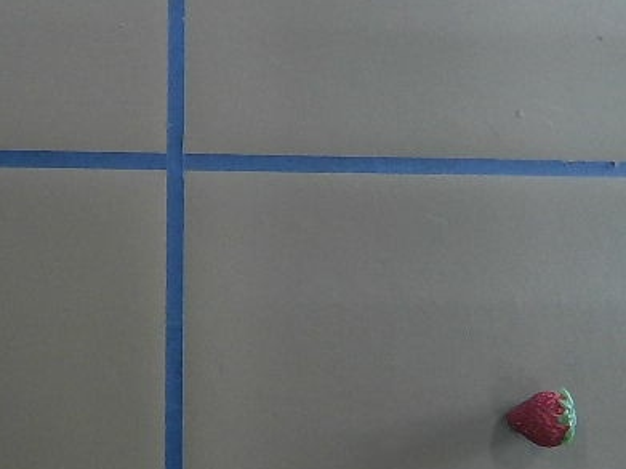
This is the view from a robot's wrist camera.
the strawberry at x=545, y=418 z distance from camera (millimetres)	414
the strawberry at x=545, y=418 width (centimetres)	3.7
